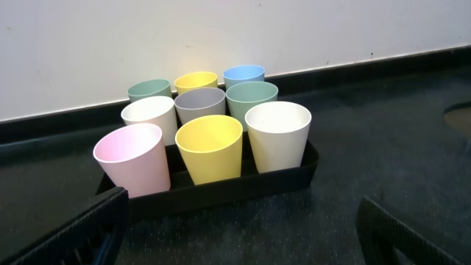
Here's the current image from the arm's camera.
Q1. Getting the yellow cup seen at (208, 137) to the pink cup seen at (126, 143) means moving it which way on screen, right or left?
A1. left

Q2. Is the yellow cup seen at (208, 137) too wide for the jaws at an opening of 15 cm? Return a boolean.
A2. false

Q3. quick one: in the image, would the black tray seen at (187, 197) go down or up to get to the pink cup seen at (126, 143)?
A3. up

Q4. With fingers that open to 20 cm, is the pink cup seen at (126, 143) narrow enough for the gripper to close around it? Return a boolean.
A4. true

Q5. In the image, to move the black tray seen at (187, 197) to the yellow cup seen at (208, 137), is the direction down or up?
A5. up

